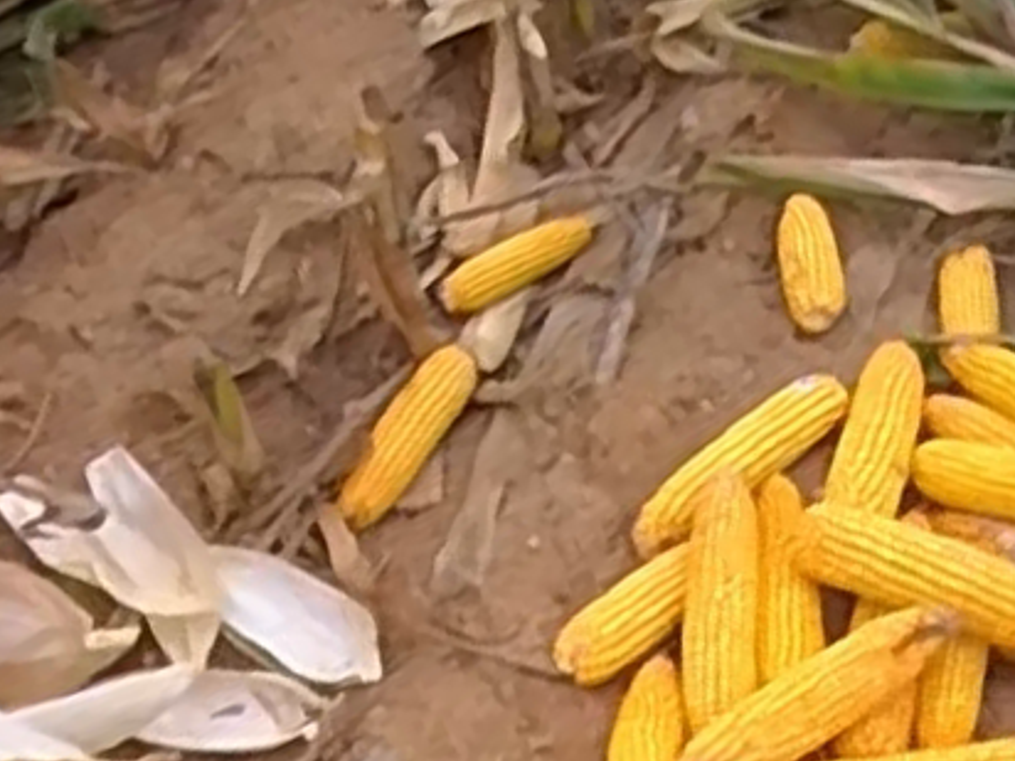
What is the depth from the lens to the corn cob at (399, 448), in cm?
122.5
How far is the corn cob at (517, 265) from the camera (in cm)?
138.1
